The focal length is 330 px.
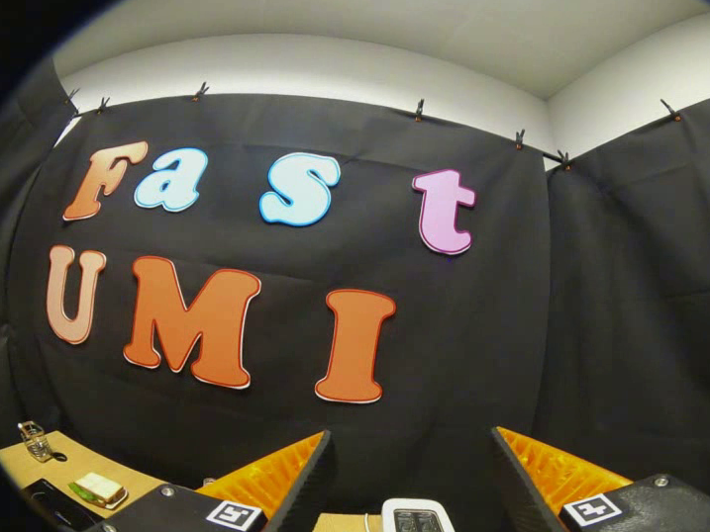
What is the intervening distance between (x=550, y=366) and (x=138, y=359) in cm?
99.3

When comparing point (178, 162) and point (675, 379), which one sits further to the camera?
point (178, 162)

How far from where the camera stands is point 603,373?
1.775 feet

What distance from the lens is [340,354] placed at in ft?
2.060

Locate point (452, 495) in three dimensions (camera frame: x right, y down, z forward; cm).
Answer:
(21.5, 61.0, 56.4)

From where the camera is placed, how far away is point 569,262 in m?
0.772

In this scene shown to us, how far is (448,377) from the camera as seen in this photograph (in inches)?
25.80

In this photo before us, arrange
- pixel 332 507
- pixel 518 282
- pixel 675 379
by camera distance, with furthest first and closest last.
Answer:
pixel 518 282 > pixel 332 507 > pixel 675 379

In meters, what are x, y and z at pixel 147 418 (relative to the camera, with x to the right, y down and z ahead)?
(-0.486, 0.350, 0.542)

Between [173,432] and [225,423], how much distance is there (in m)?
0.137

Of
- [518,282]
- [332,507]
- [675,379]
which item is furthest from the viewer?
[518,282]

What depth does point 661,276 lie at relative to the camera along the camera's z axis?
1.592 ft

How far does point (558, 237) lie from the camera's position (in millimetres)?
841

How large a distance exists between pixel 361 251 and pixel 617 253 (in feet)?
2.096

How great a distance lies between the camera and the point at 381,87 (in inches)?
92.45

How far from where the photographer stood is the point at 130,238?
0.643 m

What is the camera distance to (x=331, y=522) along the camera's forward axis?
1.666 ft

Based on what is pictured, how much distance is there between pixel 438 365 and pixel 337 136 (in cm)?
67.8

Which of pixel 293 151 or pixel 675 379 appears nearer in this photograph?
pixel 675 379

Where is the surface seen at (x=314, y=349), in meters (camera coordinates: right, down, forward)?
(-0.083, 0.183, 0.624)

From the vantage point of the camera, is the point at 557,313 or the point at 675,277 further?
the point at 557,313

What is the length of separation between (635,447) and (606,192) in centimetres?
77.7

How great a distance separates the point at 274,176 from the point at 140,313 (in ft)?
1.475
